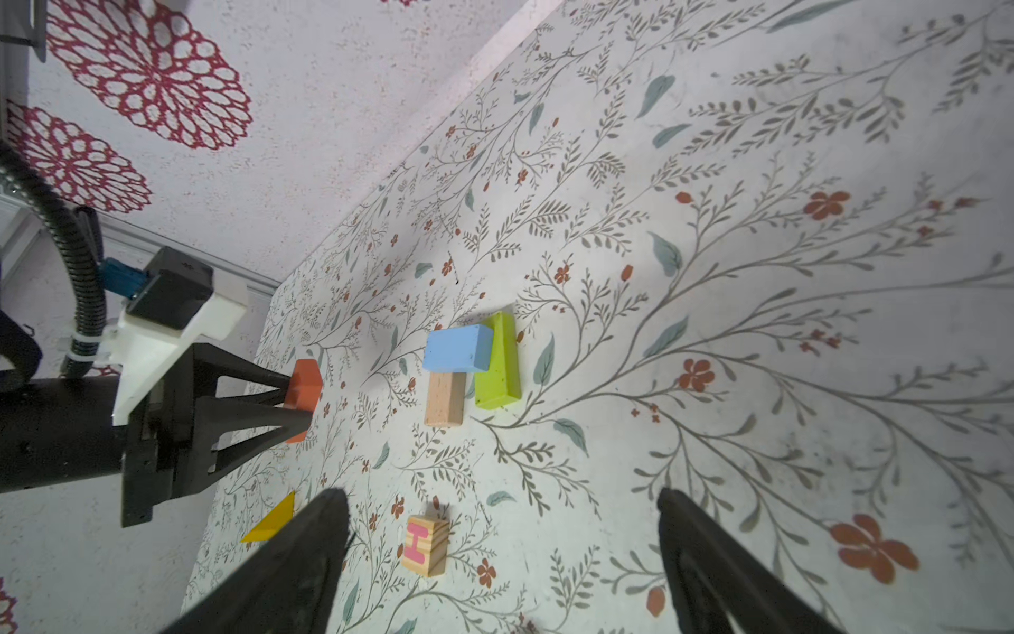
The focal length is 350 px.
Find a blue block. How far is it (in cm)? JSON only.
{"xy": [459, 348], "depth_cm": 25.2}
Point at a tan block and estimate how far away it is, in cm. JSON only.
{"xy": [445, 399], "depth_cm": 26.8}
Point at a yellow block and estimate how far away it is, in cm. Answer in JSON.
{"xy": [272, 516], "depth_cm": 39.9}
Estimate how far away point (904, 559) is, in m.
0.114
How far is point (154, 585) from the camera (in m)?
0.589
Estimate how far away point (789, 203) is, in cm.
16.8
